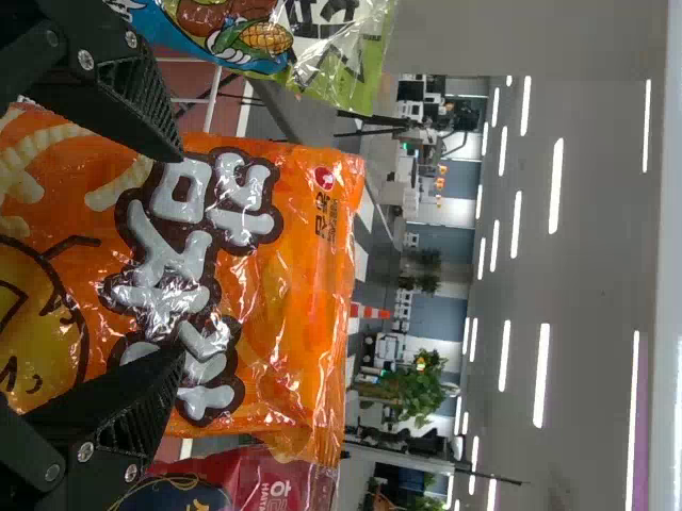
**Question:** How much distance separates the camera from the orange bag seen at (289, 309) (millimetres)? Roughly is fine. Return JSON.
**Answer:** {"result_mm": 188}

**Question:** how much further is point (209, 60) than point (95, 209) from the cam
(Unit: millimetres) Roughly is fine. Return JSON.
**Answer:** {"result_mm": 55}

**Question:** What's the distance from my viewpoint to point (36, 330) (millimetres)? Roughly is fine. Return JSON.
**Answer:** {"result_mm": 158}

